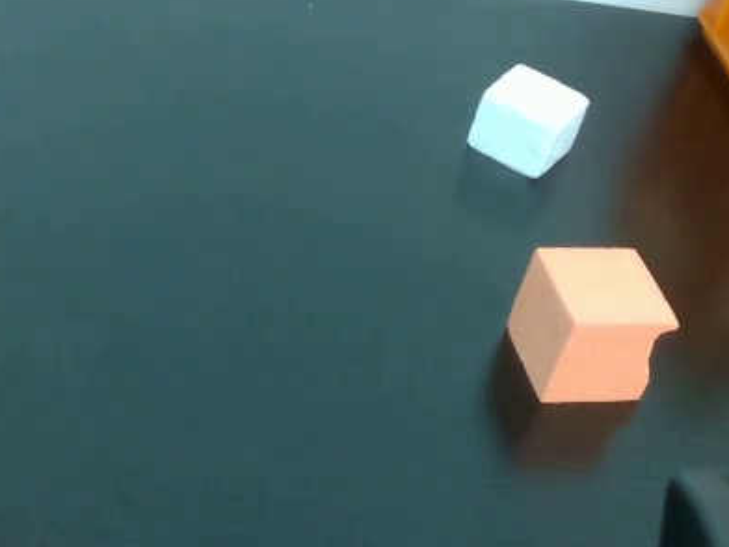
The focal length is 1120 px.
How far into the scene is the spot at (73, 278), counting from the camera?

38.0 cm or so.

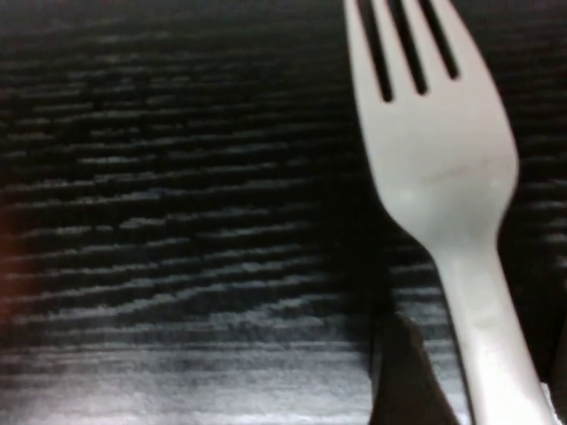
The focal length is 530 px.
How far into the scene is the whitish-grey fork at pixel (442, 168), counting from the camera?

11.8 cm or so.

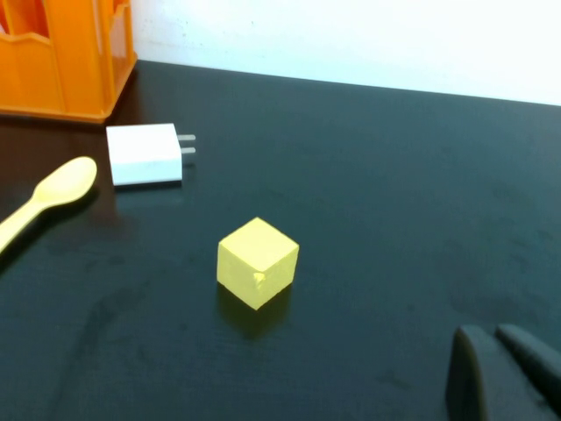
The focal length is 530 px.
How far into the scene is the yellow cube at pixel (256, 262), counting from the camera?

33.1 cm or so.

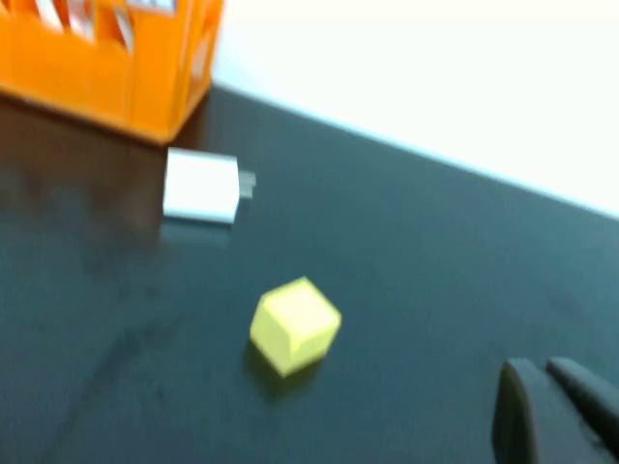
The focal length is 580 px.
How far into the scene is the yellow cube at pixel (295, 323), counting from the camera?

35.1 cm or so.

